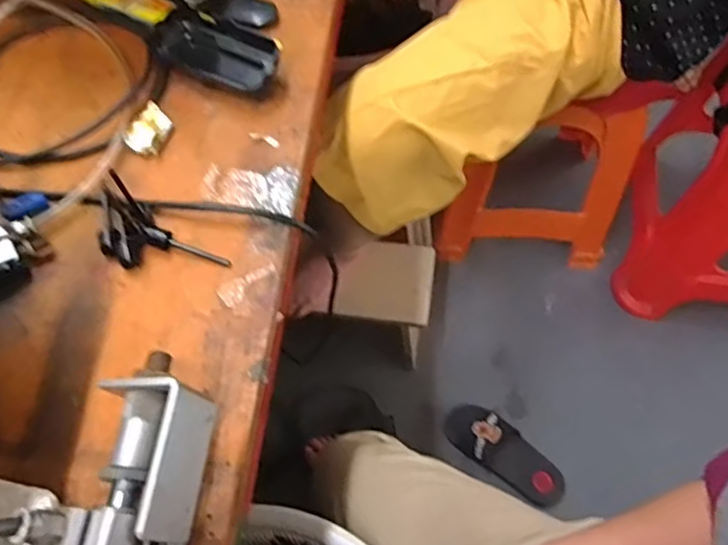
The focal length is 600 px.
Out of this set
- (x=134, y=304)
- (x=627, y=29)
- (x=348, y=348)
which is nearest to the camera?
(x=134, y=304)

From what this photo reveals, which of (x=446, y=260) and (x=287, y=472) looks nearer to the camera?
(x=287, y=472)

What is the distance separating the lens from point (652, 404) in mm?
1180

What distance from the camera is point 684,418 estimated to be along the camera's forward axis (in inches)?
46.12

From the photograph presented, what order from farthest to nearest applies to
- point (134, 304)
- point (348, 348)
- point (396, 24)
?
point (348, 348)
point (396, 24)
point (134, 304)

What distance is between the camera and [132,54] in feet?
1.719

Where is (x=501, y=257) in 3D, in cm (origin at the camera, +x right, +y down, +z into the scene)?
(27.7, -2.9, 120.2)

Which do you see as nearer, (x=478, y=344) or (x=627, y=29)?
(x=627, y=29)

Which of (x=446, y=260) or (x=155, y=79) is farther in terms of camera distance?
(x=446, y=260)

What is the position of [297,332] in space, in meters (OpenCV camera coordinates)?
(-0.121, 0.111, 1.094)

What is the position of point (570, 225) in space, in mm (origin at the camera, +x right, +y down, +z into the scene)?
(378, -84, 1093)

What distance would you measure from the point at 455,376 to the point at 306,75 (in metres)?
0.736

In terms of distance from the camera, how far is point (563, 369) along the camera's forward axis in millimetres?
1189

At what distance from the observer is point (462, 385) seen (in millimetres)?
1107

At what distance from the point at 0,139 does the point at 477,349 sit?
85.4 cm

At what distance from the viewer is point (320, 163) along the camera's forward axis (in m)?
0.603

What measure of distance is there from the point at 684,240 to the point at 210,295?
36.12 inches

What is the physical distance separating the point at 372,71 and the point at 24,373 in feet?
1.358

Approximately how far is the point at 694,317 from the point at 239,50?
1.046m

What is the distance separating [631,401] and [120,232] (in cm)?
107.3

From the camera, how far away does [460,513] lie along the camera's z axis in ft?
1.610

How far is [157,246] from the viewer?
0.439 m

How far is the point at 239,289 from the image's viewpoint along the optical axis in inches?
16.75
